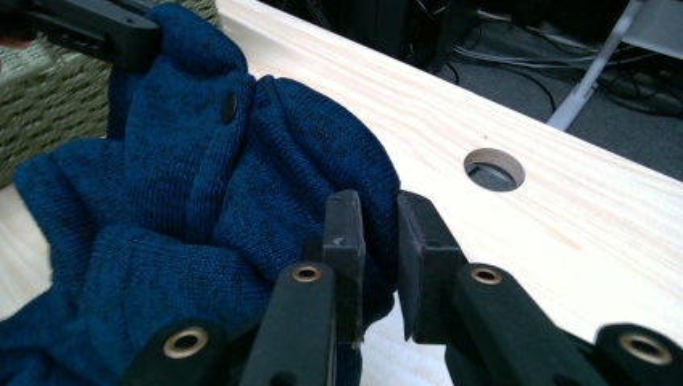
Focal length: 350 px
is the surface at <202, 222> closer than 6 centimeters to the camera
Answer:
No.
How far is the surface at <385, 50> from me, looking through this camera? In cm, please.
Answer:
132.6 centimeters.
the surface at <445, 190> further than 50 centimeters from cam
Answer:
No.
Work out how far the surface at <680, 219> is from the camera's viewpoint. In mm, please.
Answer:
258 millimeters.
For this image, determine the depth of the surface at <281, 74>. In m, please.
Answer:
0.386 meters.
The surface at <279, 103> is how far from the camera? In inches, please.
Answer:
4.4 inches.
